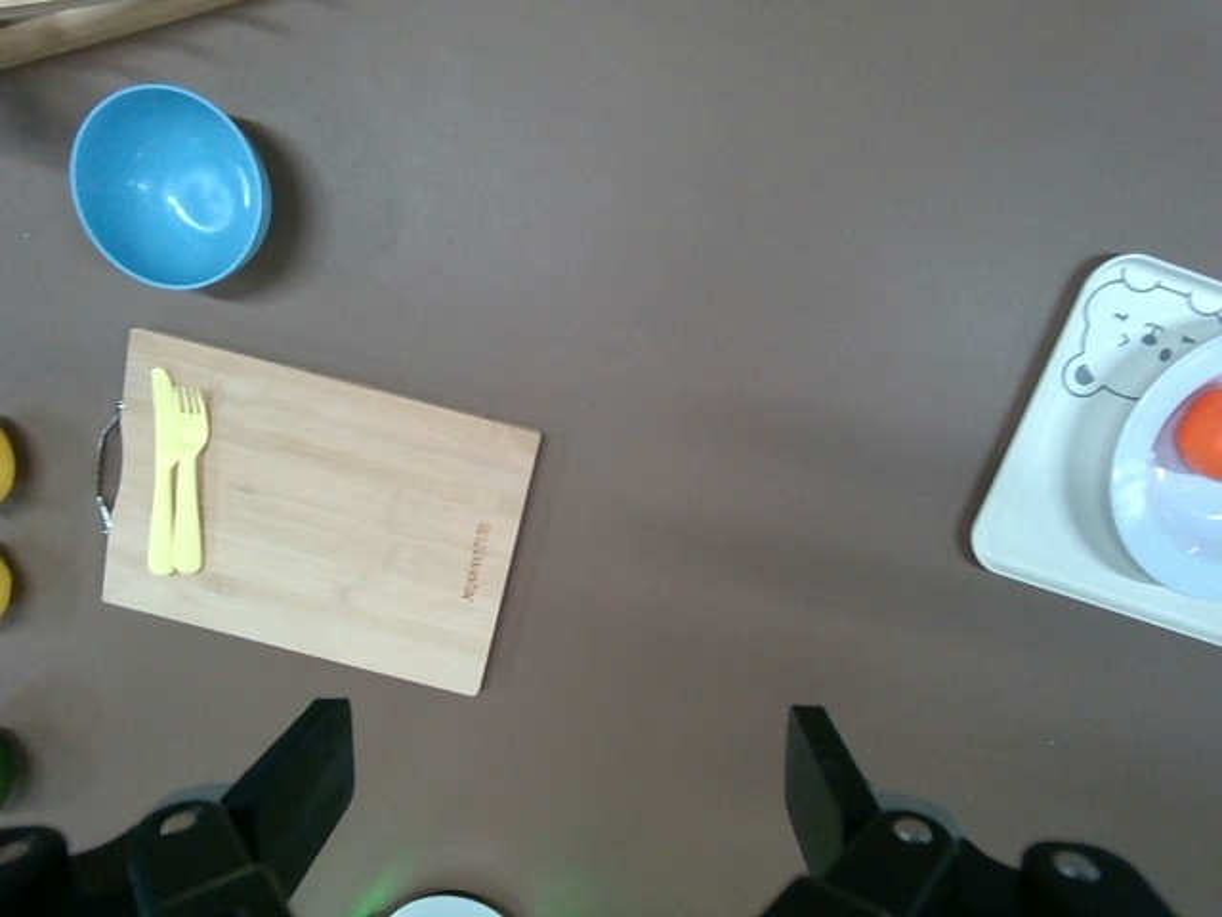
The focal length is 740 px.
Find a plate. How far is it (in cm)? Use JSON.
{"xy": [1165, 505], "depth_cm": 59.7}
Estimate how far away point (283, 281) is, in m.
0.57
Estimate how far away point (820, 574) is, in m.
0.62
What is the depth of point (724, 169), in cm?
55.0
